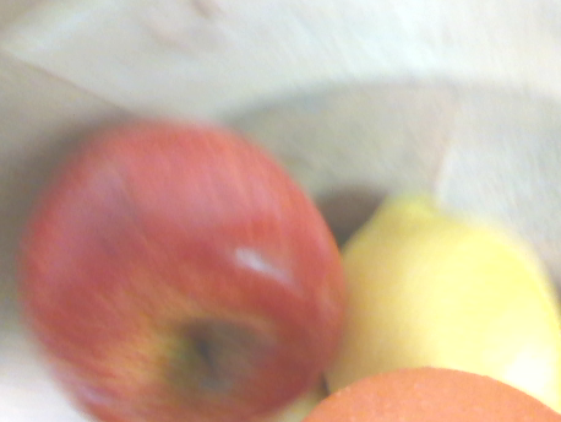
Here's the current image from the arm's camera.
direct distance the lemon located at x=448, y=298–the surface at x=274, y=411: 5.2cm
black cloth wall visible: no
